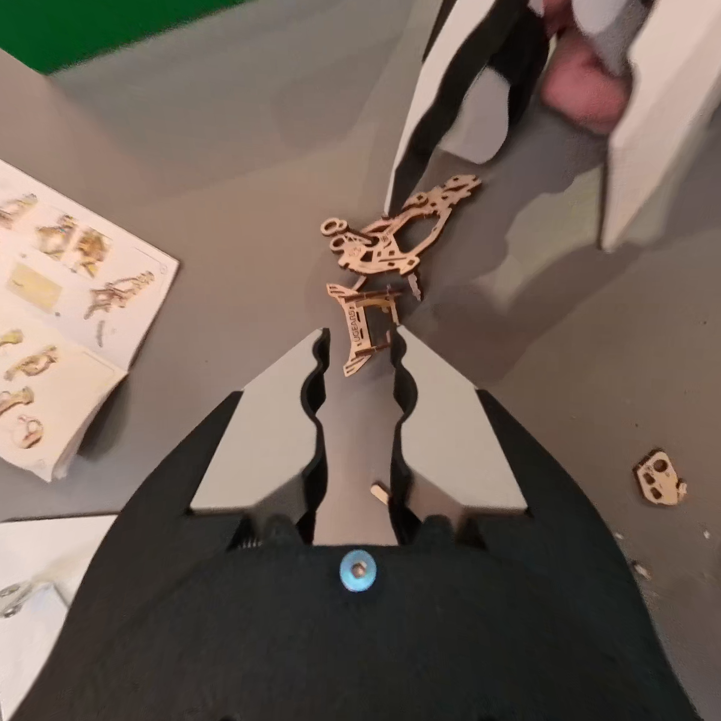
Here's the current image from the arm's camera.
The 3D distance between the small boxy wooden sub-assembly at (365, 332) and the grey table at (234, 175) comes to 14 cm.
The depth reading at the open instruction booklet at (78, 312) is 22 cm.
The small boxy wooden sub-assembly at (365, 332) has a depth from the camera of 18 cm.
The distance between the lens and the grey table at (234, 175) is 20 cm.
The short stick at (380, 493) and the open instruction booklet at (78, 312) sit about 25 cm from each other.
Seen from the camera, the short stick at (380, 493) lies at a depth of 20 cm.
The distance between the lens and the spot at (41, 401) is 21 cm.
